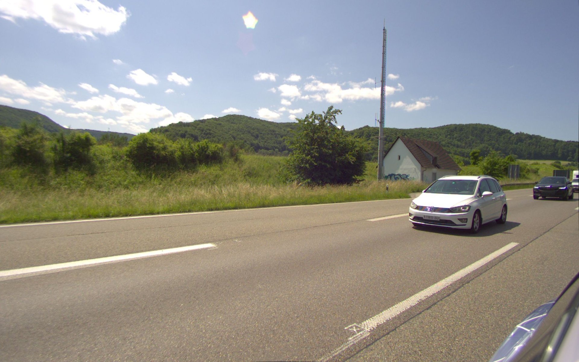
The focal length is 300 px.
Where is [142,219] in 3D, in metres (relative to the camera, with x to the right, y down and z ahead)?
(-5.00, 1.41, 10.47)

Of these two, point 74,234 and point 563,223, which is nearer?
point 74,234

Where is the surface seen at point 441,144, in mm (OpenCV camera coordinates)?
(24419, -4903, 46957)

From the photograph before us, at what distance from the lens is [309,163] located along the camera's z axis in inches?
1122

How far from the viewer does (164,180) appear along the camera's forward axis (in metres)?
25.2

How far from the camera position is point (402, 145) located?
137ft

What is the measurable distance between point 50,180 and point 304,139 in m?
20.4

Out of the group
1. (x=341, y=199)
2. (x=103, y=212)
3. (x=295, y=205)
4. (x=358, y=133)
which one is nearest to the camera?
(x=103, y=212)

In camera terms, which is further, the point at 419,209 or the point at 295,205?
the point at 295,205

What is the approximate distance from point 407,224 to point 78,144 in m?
25.2

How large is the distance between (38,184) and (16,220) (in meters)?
13.3

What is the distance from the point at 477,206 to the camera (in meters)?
8.07

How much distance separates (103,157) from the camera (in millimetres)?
24968

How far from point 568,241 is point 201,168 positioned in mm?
26604

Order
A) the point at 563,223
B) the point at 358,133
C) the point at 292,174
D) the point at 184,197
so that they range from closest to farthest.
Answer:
the point at 563,223 → the point at 184,197 → the point at 292,174 → the point at 358,133

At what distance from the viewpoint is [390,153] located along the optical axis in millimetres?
43588

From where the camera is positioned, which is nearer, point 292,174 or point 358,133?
point 292,174

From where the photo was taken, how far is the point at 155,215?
11.5 meters

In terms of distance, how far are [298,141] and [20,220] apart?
23.2 meters

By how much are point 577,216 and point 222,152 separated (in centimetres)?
2916

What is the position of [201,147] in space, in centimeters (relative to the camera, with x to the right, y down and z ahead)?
(-865, -303, 3083)

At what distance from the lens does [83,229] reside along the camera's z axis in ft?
27.9

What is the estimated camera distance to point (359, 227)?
8.68 m
